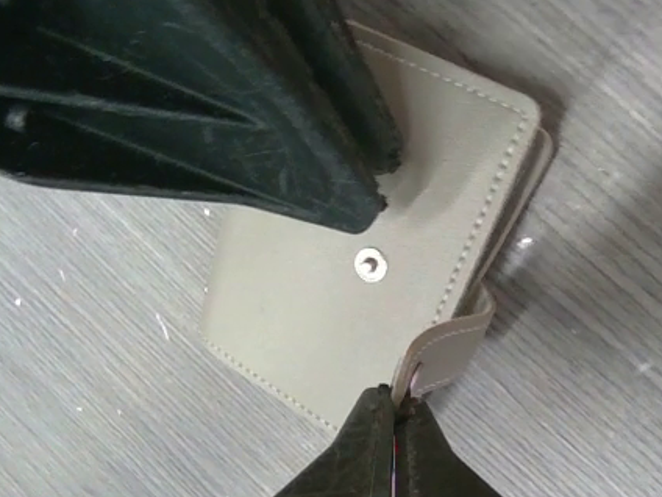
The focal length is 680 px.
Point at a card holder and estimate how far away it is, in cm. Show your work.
Position in the image: (341, 311)
Endpoints: (295, 405), (452, 64)
Span in the image = √((452 - 295)² + (405 - 64)²) = 375 px
Actual span ≈ 10.2 cm
Depth = focal length · actual span / span in the image = 680 · 10.2 / 375 = 18.5 cm
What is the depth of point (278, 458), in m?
0.239
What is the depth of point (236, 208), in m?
0.191
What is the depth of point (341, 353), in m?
0.186
